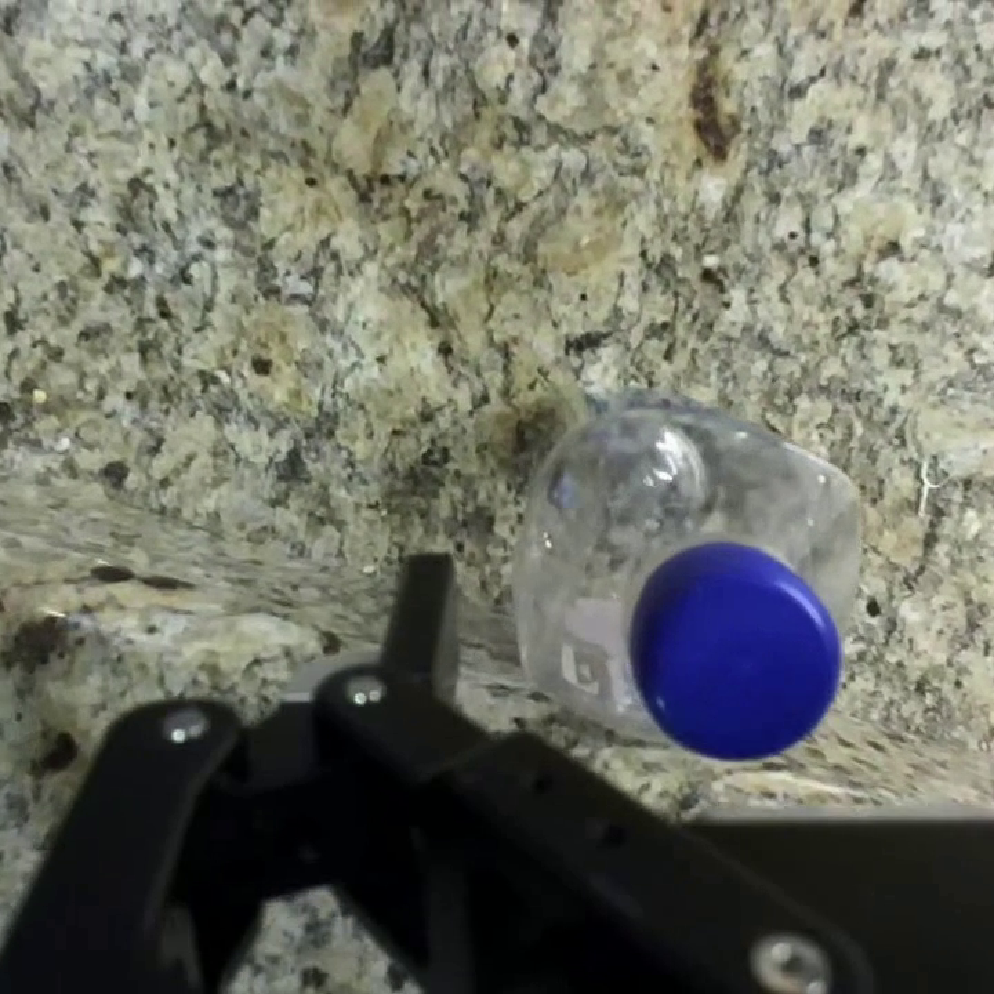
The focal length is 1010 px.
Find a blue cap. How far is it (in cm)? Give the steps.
Location: (735, 639)
Edges: (683, 550), (782, 749)
Apparent span = √((782 − 683)² + (749 − 550)²) = 222 px
Real span ≈ 3.3 cm
Depth = focal length × real span ÷ apparent span = 1010 × 3.3 ÷ 222 = 15.0 cm
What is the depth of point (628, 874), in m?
0.081
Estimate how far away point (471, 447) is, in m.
0.318
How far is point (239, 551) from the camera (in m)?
0.297
